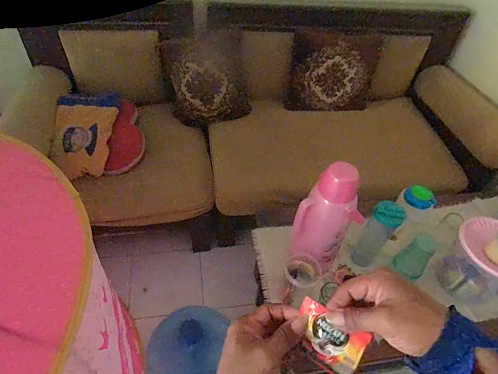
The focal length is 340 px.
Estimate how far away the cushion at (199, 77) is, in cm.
145.2
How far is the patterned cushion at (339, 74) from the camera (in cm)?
151.3
